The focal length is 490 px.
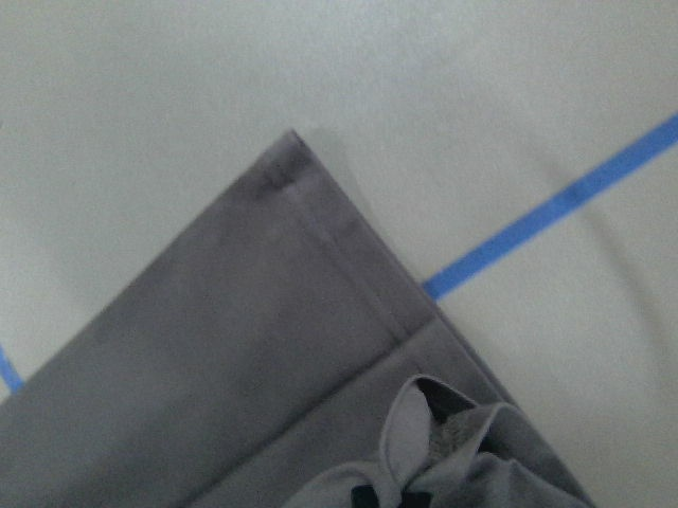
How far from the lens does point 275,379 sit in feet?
0.746

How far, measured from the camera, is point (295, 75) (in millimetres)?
219

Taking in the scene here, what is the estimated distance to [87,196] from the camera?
9.38 inches

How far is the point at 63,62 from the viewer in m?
0.237

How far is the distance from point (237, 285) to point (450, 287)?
0.096 meters

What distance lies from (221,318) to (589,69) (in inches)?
7.52

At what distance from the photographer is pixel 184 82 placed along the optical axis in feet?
0.746

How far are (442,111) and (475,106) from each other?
1.4 centimetres

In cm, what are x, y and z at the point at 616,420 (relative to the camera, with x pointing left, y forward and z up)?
(-11.5, 20.3, -7.0)

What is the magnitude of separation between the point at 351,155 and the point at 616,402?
0.501 feet

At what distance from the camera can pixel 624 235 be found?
199 mm

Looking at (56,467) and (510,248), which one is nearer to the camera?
(510,248)

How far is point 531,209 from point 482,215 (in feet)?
0.065

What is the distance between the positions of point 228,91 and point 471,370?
0.165m

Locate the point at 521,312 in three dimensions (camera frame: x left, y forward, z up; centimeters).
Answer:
(-7.7, 20.8, -2.6)

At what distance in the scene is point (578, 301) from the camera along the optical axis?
0.668ft

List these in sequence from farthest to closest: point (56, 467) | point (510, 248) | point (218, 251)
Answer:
point (56, 467) → point (218, 251) → point (510, 248)

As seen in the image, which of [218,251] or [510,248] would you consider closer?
[510,248]

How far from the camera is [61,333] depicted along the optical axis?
0.811 ft

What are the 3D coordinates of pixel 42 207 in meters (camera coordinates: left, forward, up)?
(0.148, 0.244, 0.022)

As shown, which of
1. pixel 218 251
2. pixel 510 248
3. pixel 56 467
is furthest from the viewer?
pixel 56 467

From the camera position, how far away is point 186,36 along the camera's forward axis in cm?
22.6

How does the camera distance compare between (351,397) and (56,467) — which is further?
(56,467)
